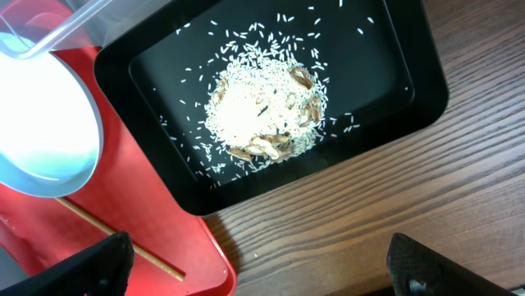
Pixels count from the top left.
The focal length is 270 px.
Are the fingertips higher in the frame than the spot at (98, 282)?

Yes.

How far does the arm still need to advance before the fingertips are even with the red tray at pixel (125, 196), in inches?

Still 8.0 inches.

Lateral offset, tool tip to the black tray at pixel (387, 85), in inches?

Estimate: 4.7 inches to the right.

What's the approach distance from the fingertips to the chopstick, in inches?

8.3 inches in the pointing direction.

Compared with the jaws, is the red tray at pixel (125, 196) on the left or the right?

Confirmed: left.

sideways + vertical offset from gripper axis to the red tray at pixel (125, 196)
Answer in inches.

Shift 6.7 inches to the left and 4.9 inches down.

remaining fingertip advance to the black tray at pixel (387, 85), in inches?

That'd be 7.2 inches.

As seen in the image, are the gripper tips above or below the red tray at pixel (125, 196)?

In the image, the gripper tips are below the red tray at pixel (125, 196).

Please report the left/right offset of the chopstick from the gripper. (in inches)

For the chopstick: 10.3 inches to the left.

